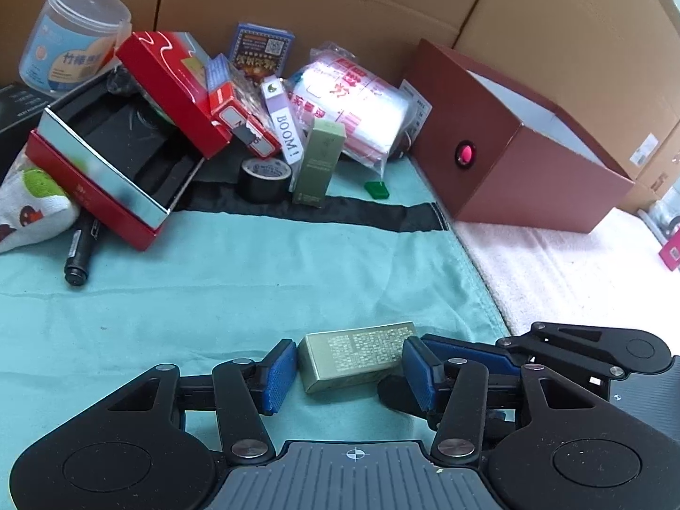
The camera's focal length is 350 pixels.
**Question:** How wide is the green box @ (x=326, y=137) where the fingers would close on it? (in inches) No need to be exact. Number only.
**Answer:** 1

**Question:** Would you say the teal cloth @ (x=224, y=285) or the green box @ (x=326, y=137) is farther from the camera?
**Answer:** green box

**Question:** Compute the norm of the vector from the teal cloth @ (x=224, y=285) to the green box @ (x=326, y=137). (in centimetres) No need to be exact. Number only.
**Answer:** 11

